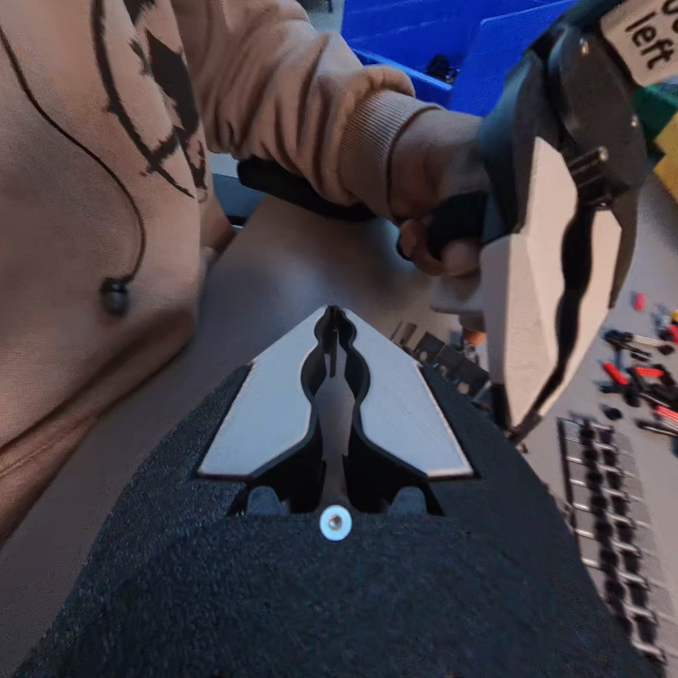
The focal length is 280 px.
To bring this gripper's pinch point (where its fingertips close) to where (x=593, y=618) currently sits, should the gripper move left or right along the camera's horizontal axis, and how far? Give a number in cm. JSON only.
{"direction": "right", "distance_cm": 3.9}

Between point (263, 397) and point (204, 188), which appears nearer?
point (263, 397)

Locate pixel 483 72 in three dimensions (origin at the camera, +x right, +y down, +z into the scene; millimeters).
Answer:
(162, -298, 318)

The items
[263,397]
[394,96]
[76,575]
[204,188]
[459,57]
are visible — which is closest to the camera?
[263,397]

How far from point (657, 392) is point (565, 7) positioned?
43.1 centimetres

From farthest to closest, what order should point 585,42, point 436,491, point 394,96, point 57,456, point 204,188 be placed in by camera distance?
point 204,188
point 394,96
point 57,456
point 585,42
point 436,491

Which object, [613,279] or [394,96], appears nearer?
[613,279]

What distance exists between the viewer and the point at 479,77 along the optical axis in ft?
1.05

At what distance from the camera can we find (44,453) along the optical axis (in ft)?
0.51

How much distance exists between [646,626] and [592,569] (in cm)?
2.4

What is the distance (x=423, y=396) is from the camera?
3.31 inches

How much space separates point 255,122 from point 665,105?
439 millimetres

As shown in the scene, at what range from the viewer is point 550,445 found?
0.17 metres

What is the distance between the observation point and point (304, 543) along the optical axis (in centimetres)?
4.9

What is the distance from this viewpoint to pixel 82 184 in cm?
14.4

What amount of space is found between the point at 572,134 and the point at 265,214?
23.9 cm

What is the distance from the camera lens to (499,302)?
97 mm

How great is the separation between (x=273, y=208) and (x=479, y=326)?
0.762ft

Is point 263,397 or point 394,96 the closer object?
point 263,397

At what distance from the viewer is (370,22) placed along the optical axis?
1.298ft

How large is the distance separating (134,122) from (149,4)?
0.08 m

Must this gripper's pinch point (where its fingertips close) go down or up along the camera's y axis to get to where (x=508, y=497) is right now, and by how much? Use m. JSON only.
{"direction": "down", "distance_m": 0.047}

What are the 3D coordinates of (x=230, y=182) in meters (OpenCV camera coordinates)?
(-0.143, -0.206, 0.375)

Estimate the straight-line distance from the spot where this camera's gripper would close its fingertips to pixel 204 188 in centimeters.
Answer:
17.9

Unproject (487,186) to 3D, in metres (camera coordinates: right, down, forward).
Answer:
(0.058, -0.060, 0.112)

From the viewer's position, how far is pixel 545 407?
3.84 inches

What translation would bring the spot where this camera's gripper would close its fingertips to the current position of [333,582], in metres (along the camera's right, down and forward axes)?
(-0.001, 0.052, -0.108)
